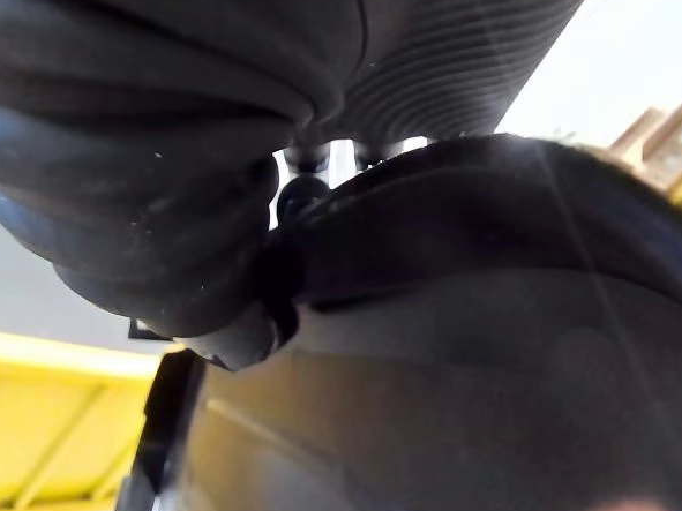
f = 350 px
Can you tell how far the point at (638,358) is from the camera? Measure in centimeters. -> about 6.3 centimeters
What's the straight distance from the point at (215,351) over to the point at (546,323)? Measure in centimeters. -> about 7.3 centimeters
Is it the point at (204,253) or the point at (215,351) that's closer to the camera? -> the point at (204,253)
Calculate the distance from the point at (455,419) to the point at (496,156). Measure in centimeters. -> about 5.4 centimeters
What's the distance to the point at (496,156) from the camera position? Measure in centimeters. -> about 7.1 centimeters
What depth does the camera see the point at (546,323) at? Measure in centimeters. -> about 7.1 centimeters
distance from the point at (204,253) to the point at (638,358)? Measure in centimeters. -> about 8.0 centimeters
